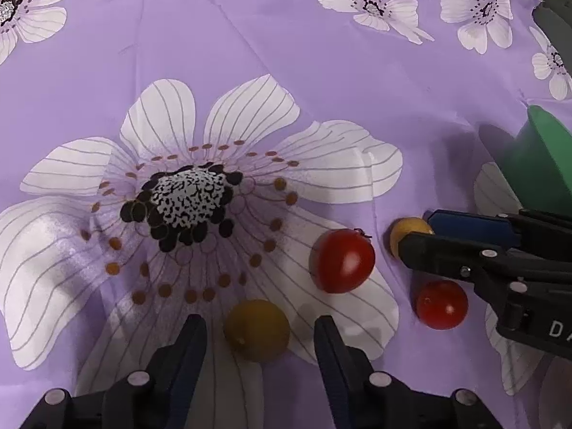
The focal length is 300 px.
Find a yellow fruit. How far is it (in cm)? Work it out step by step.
Location: (257, 331)
Edges: (237, 304), (277, 357)
Size in pixels = sqrt((277 - 237)^2 + (357 - 304)^2) = 66 px
Actual size ≈ 2.6 cm
Distance from the camera = focal length * actual size / size in pixels = 300 * 2.6 / 66 = 11.8 cm
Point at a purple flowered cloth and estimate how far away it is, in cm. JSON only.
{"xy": [264, 55], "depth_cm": 22.4}
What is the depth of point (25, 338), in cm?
9.1
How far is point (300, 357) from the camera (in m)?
0.13
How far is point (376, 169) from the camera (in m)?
0.15
